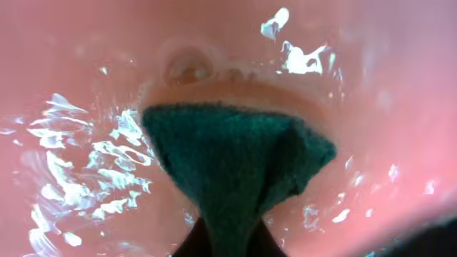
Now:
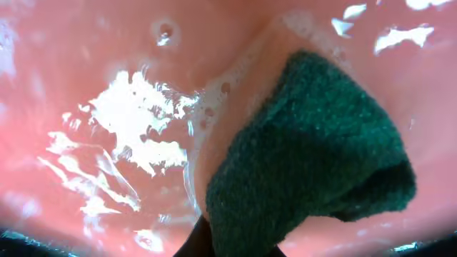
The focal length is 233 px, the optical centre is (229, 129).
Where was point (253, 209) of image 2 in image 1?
moved
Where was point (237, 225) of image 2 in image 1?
on the gripper
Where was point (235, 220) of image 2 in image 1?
on the gripper
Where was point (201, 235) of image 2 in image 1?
on the gripper
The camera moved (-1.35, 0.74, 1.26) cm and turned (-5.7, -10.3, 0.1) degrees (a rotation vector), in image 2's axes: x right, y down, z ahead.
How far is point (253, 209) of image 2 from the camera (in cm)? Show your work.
In image 1: it moved, so can't triangulate
Depth ≈ 7.5 cm
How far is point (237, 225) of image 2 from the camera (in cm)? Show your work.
In image 1: it moves with the camera, so can't triangulate
Depth ≈ 7.2 cm
